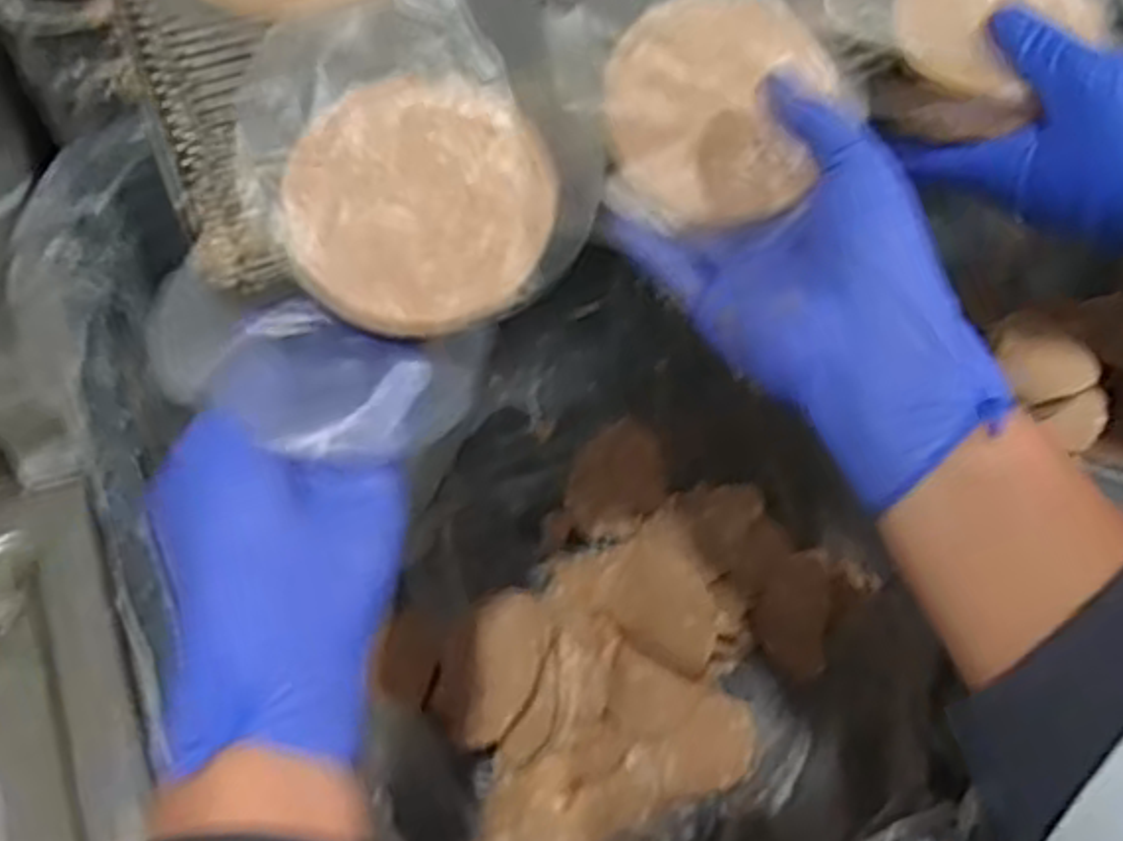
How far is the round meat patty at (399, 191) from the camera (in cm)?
37.5
